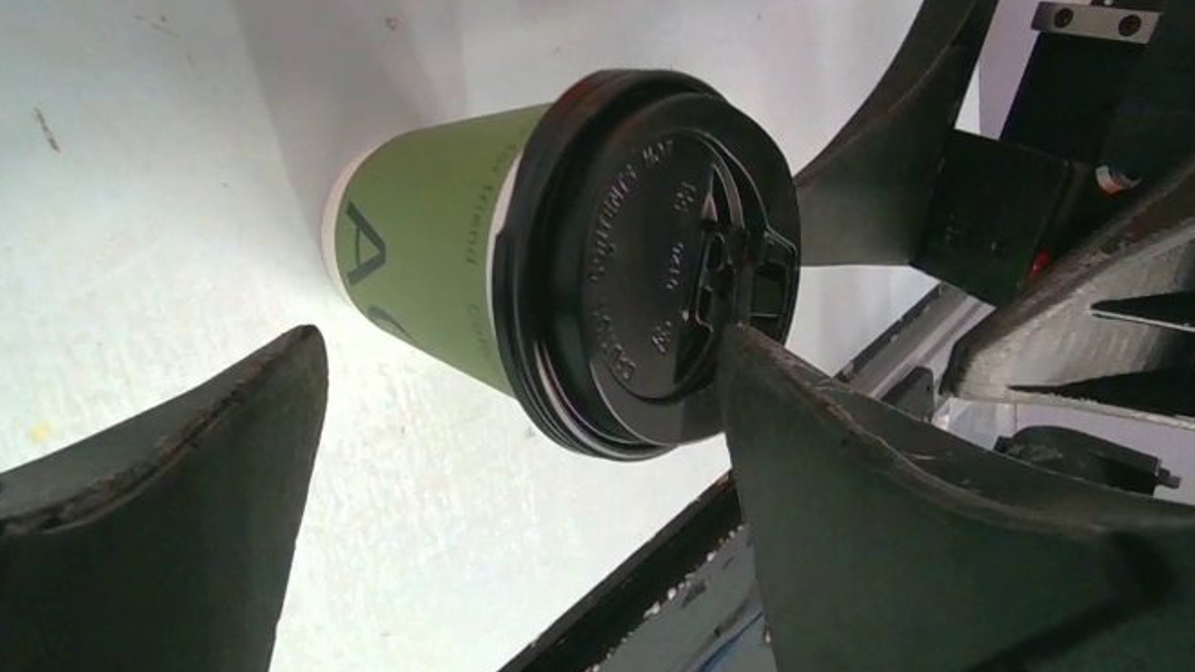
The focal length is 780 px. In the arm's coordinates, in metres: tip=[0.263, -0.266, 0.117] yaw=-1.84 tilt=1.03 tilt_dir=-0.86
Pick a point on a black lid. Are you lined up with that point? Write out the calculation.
Black lid: at (645, 253)
Where the gripper would land if lowered straight down: (508, 338)
Offset right in the picture ≈ 0.028 m
Offset up in the picture ≈ 0.016 m
Picture right, in the arm's axes = (cos(yaw), sin(yaw)) = (cos(-1.84), sin(-1.84)) = (-0.266, -0.964)
Picture up, in the arm's axes = (-sin(yaw), cos(yaw)) = (0.964, -0.266)
Move = offset right * picture right + offset up * picture up = 0.028 * (-0.266, -0.964) + 0.016 * (0.964, -0.266) = (0.008, -0.031) m
Goal = tip + move = (0.263, -0.266) + (0.008, -0.031) = (0.271, -0.297) m
Distance to move = sqrt(0.008^2 + (-0.031)^2) = 0.032 m
Lined up (within 0.02 m)? 0.032 >= 0.02, so no
